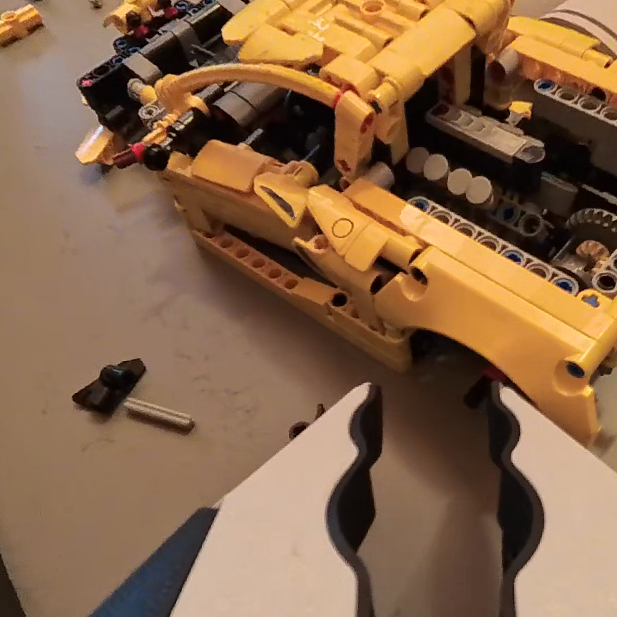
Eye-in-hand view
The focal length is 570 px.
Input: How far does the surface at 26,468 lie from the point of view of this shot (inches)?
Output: 7.8
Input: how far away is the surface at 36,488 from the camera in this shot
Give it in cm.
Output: 19.2
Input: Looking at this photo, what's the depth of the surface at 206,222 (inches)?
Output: 9.0
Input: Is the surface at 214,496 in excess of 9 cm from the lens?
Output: Yes
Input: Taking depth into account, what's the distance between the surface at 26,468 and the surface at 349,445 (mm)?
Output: 132
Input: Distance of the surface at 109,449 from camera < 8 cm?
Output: No
